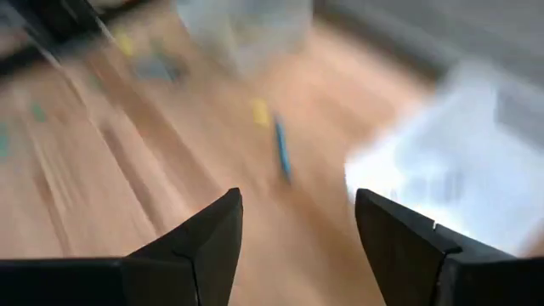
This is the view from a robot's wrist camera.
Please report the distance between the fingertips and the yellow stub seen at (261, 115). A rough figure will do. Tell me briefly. From the end effector fingertips to the yellow stub seen at (261, 115) it is 29cm.
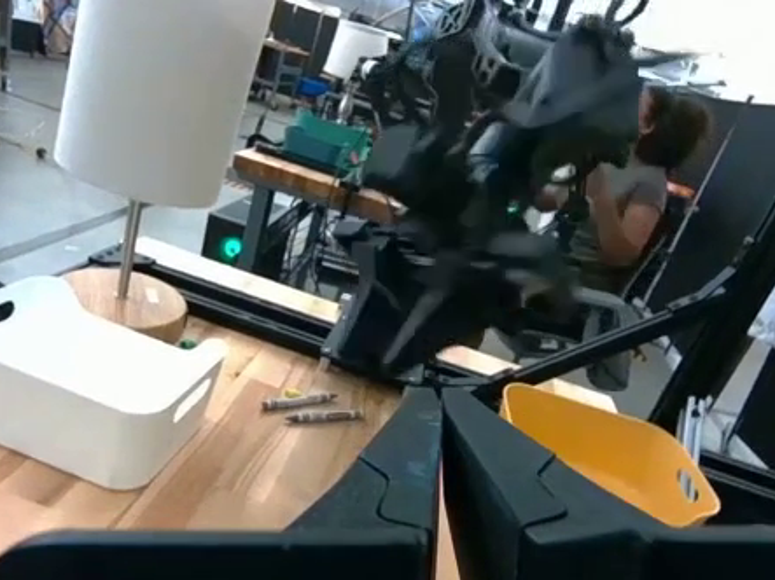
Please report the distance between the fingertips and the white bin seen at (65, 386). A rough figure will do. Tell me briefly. From the end effector fingertips to the white bin seen at (65, 386) it is 37cm.
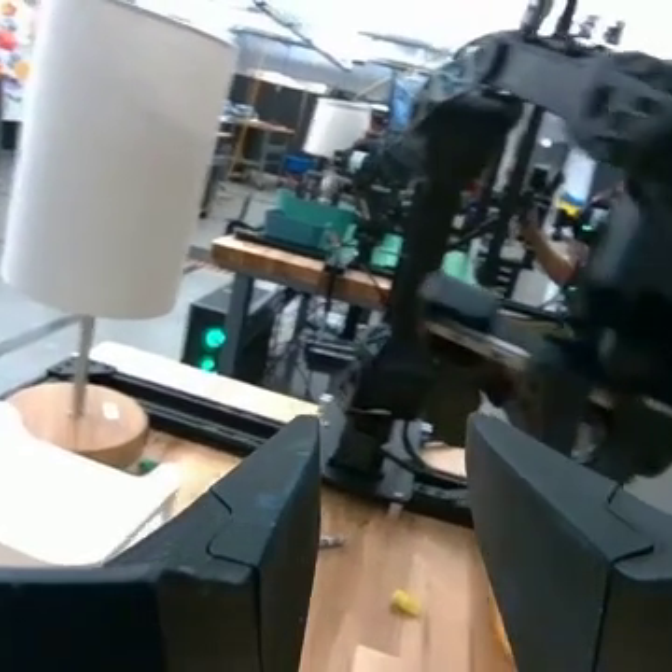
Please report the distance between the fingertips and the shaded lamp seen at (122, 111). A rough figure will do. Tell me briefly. From the end effector fingertips to the shaded lamp seen at (122, 111) it is 44cm.
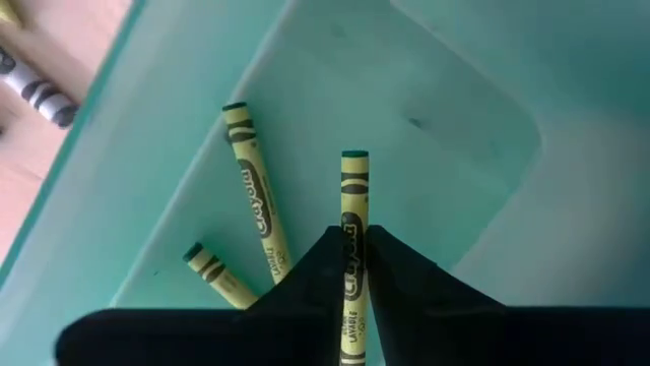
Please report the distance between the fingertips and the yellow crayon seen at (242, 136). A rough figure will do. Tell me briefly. From the end effector fingertips to the yellow crayon seen at (242, 136) it is 5cm.
